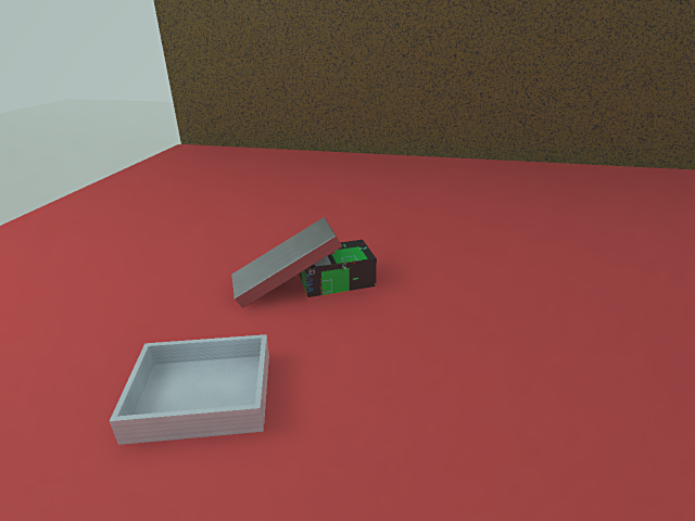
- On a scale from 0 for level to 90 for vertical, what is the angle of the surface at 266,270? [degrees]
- 27°
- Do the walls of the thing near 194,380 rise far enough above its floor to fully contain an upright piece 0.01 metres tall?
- Yes
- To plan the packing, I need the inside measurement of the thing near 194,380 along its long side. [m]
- 0.08 metres
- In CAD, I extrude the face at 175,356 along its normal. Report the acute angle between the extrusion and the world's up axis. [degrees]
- 89°
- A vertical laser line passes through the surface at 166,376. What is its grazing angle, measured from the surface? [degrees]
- 90°
